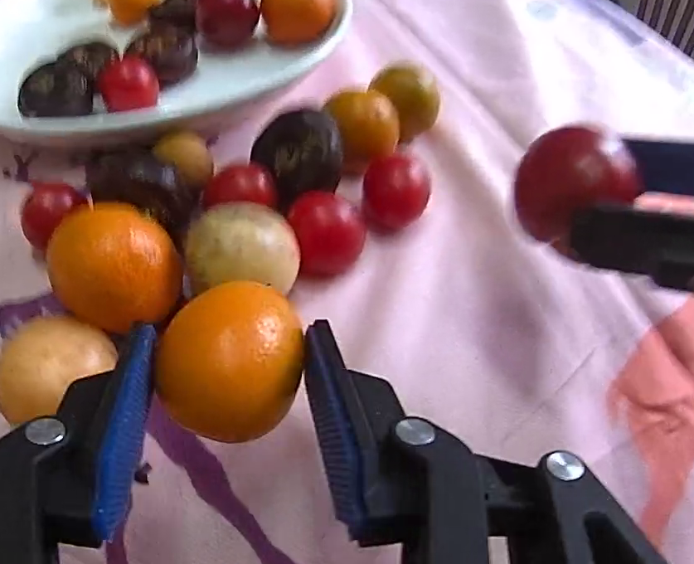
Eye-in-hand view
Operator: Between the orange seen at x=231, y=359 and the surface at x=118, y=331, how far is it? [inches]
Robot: It's about 2.7 in.
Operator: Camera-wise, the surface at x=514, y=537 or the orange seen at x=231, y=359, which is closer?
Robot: I'd say the surface at x=514, y=537.
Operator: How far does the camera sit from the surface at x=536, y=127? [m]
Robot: Roughly 0.260 m.
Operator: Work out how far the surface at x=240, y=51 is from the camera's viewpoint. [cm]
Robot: It's roughly 27.6 cm from the lens.
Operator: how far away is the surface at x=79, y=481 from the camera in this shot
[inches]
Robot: Somewhere near 2.6 in.
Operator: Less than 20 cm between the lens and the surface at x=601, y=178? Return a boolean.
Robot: True
